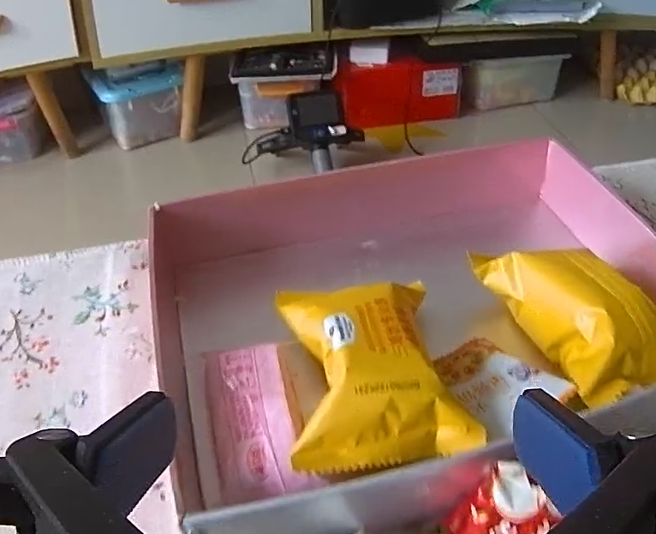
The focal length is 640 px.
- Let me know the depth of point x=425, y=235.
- Depth: 384 millimeters.
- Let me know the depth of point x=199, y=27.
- Depth: 988 millimeters.
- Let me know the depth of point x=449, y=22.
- Depth: 1053 millimeters.
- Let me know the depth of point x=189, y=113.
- Depth: 1114 millimeters.
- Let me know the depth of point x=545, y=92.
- Depth: 1236 millimeters.
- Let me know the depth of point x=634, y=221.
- Depth: 317 millimeters.
